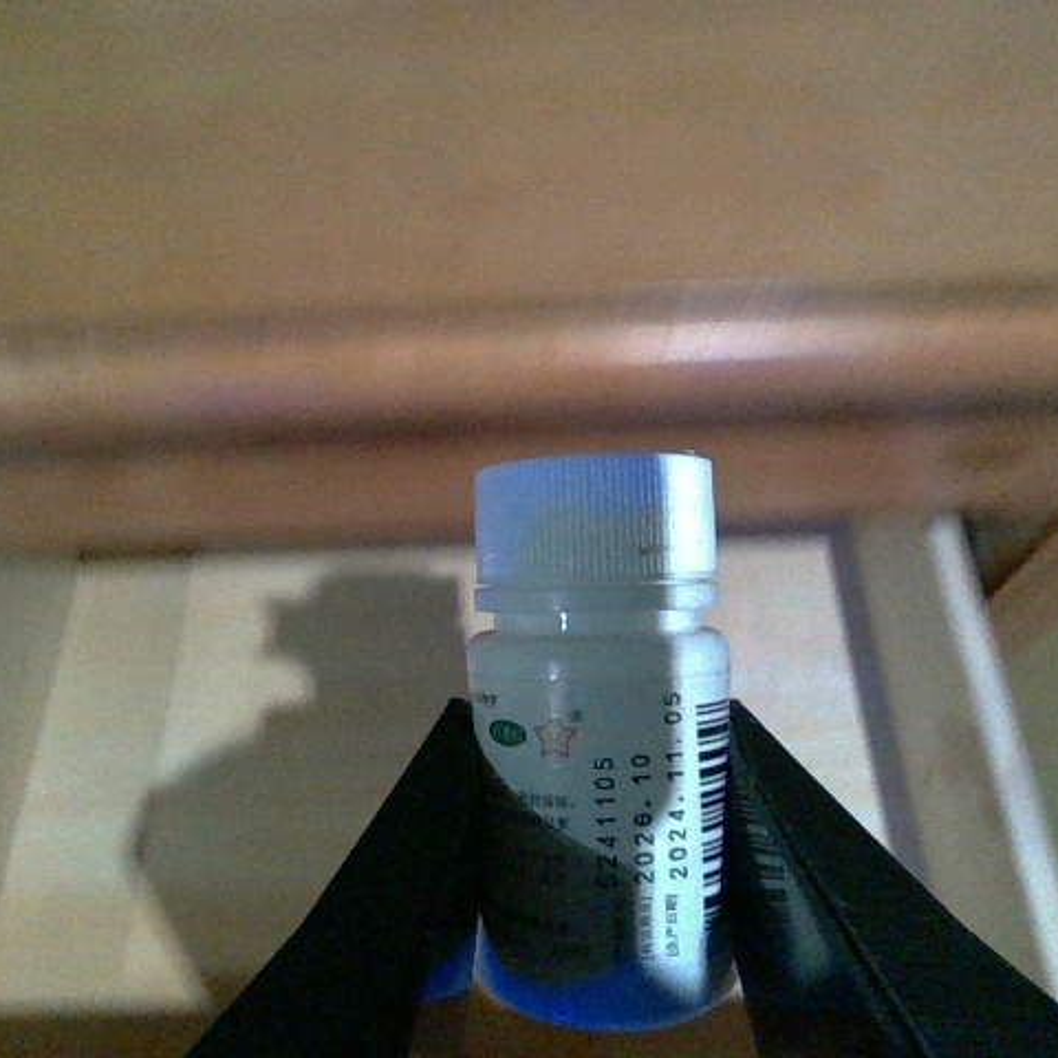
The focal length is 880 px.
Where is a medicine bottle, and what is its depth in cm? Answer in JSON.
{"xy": [598, 673], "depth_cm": 8.1}
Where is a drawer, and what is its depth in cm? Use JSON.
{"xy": [137, 754], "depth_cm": 33.5}
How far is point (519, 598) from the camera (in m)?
0.086
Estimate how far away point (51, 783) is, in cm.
32.9
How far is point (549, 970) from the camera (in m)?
0.082
